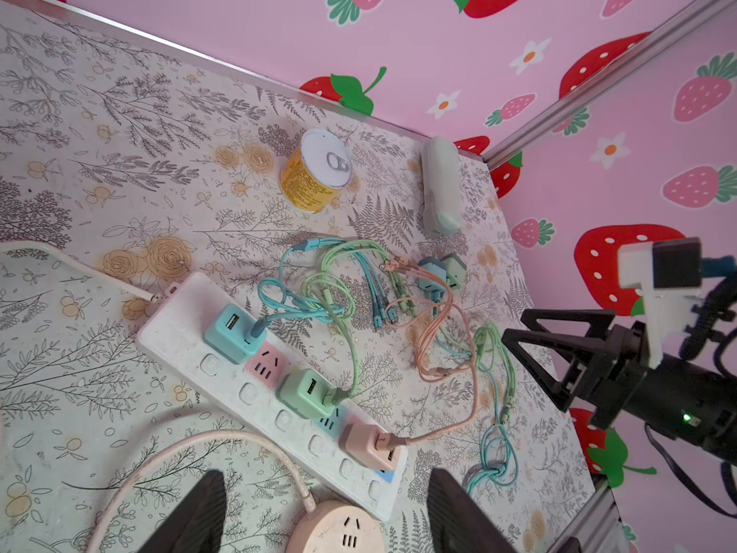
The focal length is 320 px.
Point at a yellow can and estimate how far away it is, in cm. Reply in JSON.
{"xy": [315, 174], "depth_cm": 37.0}
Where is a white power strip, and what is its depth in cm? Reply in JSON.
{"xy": [168, 338], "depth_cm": 26.7}
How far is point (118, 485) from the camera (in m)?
0.250
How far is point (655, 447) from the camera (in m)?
0.589
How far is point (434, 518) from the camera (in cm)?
8.8
